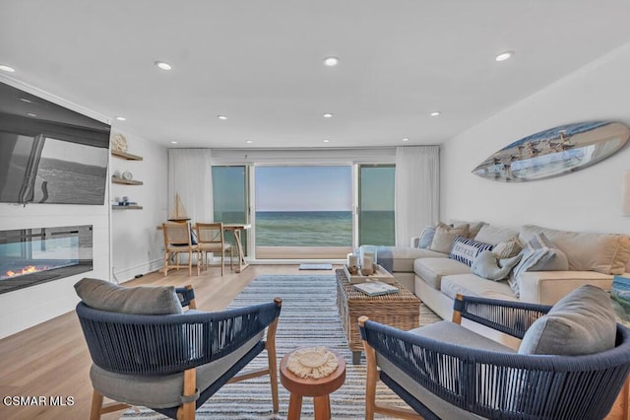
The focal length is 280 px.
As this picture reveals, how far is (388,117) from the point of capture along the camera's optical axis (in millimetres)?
3637

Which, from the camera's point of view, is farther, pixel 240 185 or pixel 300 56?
pixel 240 185

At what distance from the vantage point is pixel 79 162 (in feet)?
10.2

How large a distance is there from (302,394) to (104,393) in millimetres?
820

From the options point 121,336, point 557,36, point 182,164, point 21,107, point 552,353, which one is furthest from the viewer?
point 182,164

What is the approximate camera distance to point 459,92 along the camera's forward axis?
2.81m

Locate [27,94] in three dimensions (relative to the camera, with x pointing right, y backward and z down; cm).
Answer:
(-261, -254, -105)

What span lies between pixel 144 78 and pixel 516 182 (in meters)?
3.93

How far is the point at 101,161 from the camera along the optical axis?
3.44m

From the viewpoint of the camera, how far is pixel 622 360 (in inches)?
30.5

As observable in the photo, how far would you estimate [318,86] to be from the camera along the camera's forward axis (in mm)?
2648

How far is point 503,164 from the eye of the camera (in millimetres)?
3336

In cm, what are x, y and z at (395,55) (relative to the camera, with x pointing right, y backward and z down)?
(61, -212, -117)

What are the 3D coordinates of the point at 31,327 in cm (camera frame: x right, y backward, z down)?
(-266, -263, 110)

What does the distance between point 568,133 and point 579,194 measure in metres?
0.54

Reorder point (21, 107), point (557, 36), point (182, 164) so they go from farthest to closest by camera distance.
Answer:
point (182, 164) → point (21, 107) → point (557, 36)

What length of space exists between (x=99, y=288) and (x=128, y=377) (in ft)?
1.22

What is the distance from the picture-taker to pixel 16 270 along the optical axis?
8.40 feet

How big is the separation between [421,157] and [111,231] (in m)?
5.15

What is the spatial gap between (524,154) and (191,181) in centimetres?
524

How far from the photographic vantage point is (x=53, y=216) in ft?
9.52

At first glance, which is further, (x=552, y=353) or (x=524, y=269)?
(x=524, y=269)
